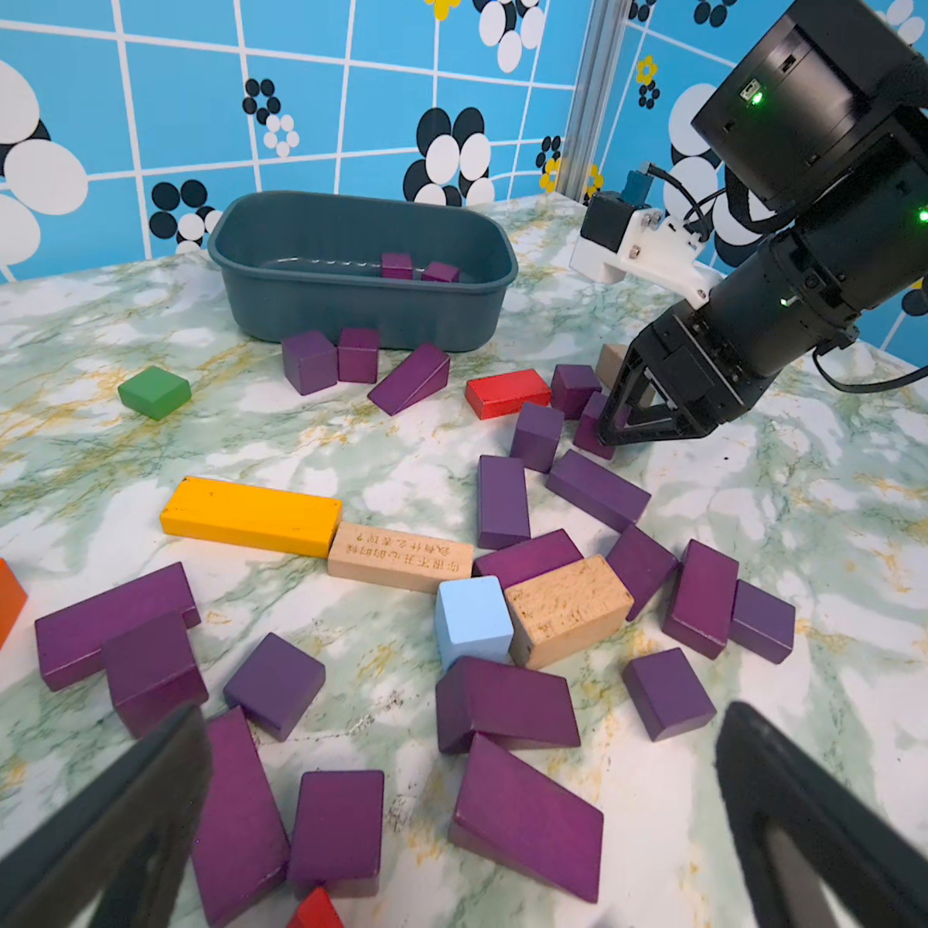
Operator: If this photo were turned upside down, would the long purple brick near (80, 626) show up to the right or left of the long purple bar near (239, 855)?
[A] right [B] left
Robot: A
Operator: To shift the view from the long purple brick near (80, 626) toward the long purple bar, should the camera pan right or left?
[A] left [B] right
Robot: B
Operator: Ranked by vertical place in the image, with rank 1 nearest the top edge, which of the long purple bar or the long purple brick near (80, 626) has the lower-numbered rank?
[A] the long purple bar [B] the long purple brick
Robot: B
